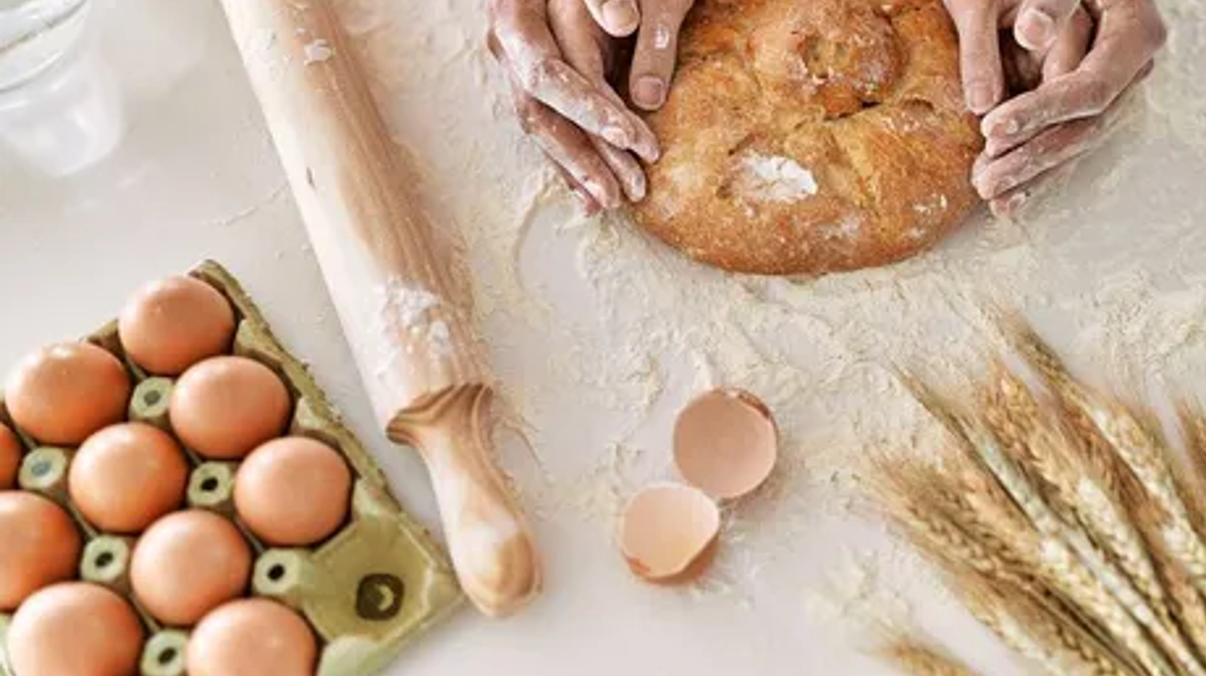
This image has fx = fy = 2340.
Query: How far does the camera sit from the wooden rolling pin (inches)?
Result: 38.8
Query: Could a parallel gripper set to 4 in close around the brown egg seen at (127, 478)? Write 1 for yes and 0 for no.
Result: 1
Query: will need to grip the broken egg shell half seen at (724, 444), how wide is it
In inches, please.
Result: 1.7
